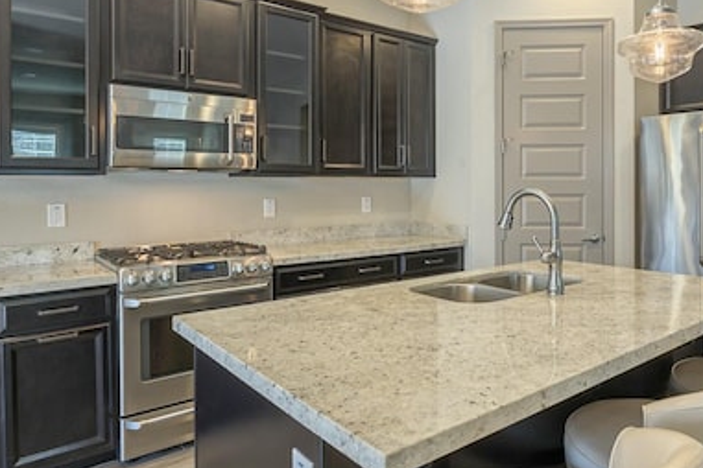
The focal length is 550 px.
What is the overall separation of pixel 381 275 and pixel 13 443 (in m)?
2.05

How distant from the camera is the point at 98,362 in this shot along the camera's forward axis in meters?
2.71

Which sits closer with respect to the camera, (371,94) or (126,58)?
(126,58)

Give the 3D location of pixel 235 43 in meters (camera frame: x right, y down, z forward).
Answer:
(-0.67, -1.13, 3.22)

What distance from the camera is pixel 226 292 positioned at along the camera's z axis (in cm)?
298

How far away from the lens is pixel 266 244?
3862mm

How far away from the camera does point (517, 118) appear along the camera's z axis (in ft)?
12.7

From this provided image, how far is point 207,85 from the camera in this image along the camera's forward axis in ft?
10.3

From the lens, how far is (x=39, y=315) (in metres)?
2.55

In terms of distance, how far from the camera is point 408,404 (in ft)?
3.40

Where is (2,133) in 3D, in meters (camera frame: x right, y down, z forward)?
(-1.57, -0.47, 2.62)

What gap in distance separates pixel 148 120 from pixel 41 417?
4.84 feet

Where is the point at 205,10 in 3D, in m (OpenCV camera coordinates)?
(-0.81, -1.28, 3.10)

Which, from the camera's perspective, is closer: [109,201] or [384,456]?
[384,456]

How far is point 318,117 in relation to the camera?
12.0ft

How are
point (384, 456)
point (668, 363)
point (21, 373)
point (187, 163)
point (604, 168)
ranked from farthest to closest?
point (604, 168) > point (187, 163) > point (21, 373) > point (668, 363) > point (384, 456)

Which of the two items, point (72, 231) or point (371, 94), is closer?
point (72, 231)

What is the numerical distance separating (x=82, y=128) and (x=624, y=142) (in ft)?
11.1

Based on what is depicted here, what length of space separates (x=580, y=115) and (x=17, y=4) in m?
3.39

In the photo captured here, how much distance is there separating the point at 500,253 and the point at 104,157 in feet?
8.67

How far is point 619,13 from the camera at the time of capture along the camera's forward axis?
3600 mm

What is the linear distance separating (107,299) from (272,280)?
0.83 meters

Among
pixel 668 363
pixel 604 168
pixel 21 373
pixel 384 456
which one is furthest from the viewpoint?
pixel 604 168
